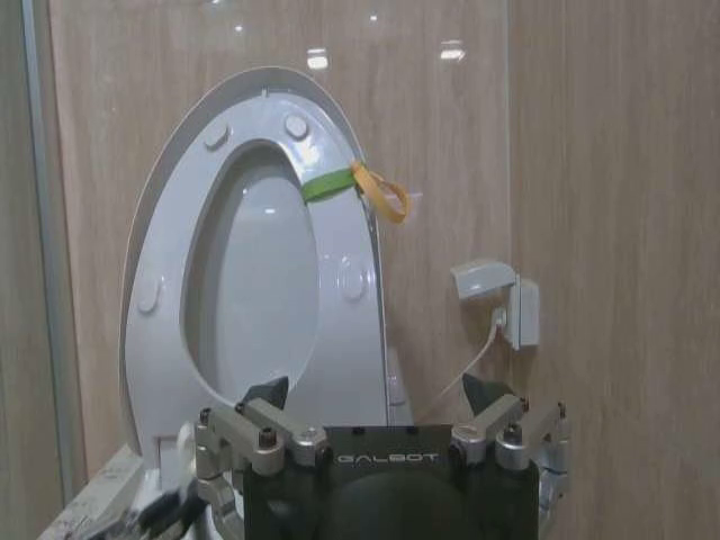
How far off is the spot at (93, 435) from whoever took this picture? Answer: 37.3 in.
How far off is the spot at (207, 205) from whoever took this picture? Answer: 24.0 in.
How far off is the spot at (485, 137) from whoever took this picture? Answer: 34.9 in.
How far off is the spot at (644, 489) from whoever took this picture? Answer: 18.3 in.
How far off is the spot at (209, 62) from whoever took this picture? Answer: 36.0 in.
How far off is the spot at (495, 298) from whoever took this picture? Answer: 35.2 in.
